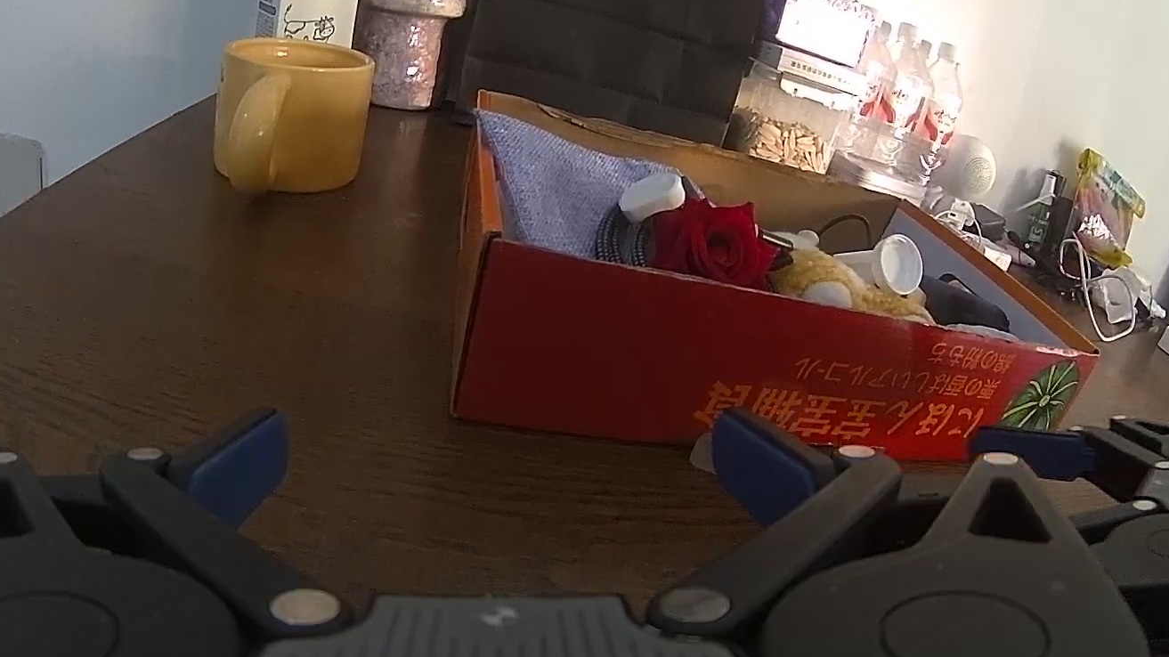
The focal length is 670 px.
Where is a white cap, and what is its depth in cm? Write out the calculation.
Location: (651, 196)
Endpoints: (620, 208), (682, 184)
Span in the image = √((682 - 620)² + (208 - 184)²) = 66 px
Physical span ≈ 2.8 cm
Depth = focal length · physical span / span in the image = 670 · 2.8 / 66 = 28.4 cm
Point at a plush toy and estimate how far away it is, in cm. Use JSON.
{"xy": [815, 276], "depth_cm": 27.7}
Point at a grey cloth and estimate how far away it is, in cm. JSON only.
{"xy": [557, 188], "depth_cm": 28.3}
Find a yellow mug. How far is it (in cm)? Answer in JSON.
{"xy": [290, 115], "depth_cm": 34.9}
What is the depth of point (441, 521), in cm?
18.5
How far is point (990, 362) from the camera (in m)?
0.226
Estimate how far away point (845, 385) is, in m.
0.224
